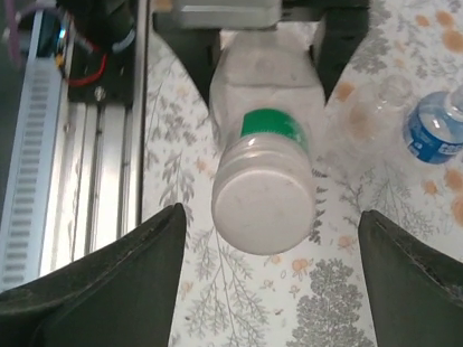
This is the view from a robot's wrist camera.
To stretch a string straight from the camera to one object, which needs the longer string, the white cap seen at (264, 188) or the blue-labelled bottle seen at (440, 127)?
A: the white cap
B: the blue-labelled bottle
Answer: B
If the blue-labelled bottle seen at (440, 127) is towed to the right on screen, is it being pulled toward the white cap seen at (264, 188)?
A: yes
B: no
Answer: B
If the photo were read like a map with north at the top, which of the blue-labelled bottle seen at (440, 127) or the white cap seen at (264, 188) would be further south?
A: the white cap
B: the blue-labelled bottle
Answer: A
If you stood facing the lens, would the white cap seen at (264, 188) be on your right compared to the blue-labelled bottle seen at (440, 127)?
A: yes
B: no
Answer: A
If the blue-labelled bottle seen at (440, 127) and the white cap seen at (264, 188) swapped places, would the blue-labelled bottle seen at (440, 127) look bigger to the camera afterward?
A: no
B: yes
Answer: B
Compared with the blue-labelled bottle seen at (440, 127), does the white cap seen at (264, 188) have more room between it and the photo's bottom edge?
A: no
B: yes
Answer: A
